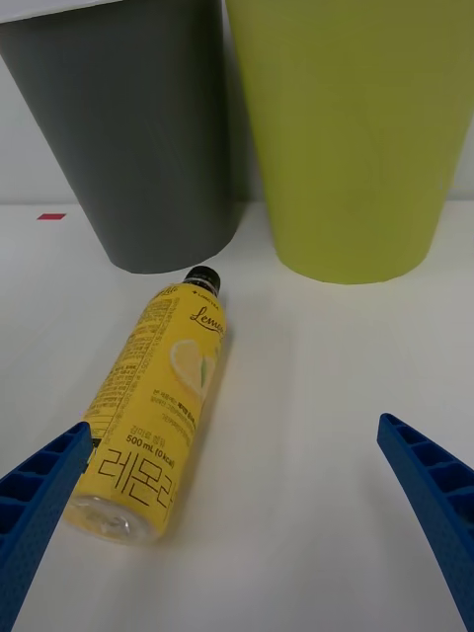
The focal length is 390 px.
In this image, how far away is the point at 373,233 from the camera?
31.7 centimetres

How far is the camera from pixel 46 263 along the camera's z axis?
47.6 centimetres

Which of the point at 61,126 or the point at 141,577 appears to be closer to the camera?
the point at 141,577

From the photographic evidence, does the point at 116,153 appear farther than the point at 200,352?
Yes

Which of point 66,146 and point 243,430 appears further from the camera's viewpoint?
point 66,146

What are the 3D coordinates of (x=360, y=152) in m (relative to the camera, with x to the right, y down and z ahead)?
(0.088, -0.116, 0.272)

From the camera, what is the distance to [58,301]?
0.41m

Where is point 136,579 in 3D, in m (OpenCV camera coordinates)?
(-0.051, 0.137, 0.200)

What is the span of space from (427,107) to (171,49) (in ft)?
0.61

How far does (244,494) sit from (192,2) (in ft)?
1.11

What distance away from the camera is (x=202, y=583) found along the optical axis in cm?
19.4

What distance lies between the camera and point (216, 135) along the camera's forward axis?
366 millimetres

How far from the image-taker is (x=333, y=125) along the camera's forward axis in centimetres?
26.2

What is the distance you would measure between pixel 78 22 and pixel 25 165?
38.4 centimetres

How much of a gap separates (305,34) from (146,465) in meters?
0.26

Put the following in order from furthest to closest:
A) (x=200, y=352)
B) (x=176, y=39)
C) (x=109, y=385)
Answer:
1. (x=176, y=39)
2. (x=200, y=352)
3. (x=109, y=385)

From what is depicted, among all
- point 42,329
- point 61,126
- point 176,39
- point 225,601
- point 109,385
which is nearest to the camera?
point 225,601

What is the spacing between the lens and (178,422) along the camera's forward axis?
0.701ft

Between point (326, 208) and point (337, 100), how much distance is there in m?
0.08

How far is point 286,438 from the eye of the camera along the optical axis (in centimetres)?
24.9

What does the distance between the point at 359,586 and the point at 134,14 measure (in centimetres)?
36.6

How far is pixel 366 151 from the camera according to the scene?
0.27 meters

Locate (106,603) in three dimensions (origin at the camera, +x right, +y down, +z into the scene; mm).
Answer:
(-65, 145, 193)
